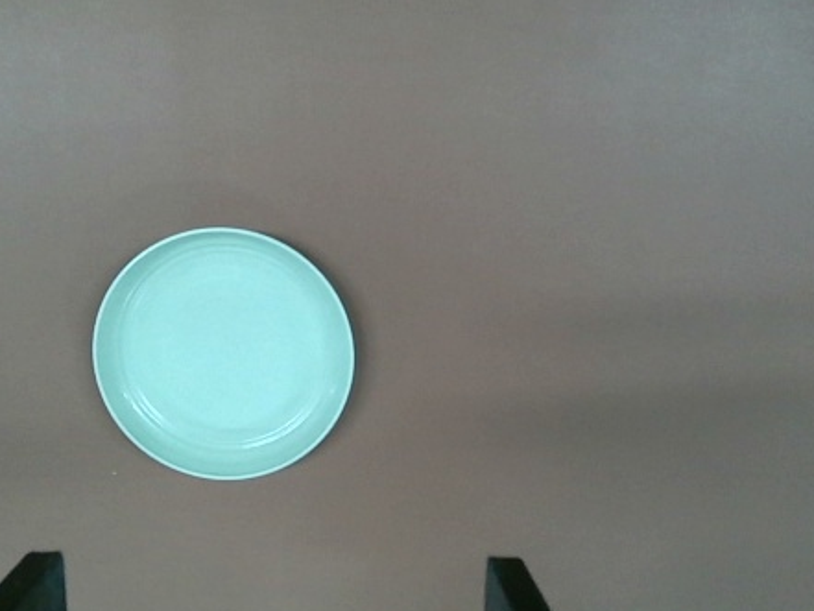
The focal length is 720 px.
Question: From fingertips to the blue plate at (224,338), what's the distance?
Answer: around 15.9 inches

